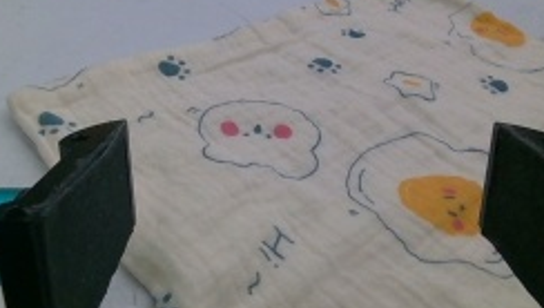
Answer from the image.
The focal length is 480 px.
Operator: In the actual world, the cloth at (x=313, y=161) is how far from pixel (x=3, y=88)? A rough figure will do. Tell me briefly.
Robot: Roughly 143 mm.
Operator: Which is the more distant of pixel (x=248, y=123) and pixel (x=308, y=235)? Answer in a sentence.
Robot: It's pixel (x=248, y=123).
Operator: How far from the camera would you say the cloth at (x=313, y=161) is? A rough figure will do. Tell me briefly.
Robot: 208 mm.
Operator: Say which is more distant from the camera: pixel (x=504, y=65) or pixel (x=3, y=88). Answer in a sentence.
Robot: Pixel (x=504, y=65) sits farther back.
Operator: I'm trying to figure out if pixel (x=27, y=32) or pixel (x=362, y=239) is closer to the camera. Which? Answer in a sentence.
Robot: Pixel (x=362, y=239) is nearer.
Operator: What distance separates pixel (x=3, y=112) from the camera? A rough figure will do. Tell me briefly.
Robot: Close to 202 mm.
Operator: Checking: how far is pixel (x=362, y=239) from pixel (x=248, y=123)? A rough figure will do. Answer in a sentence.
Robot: It's about 74 mm.
